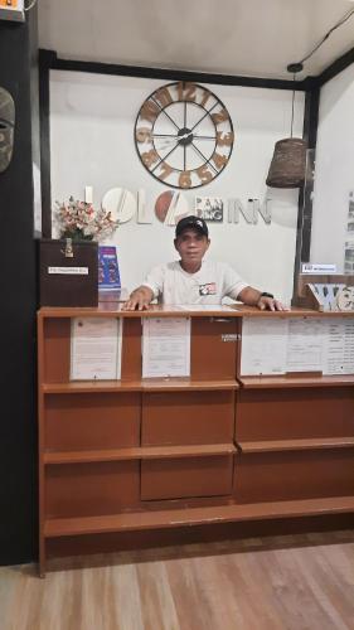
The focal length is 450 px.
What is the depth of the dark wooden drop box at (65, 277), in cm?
181.3
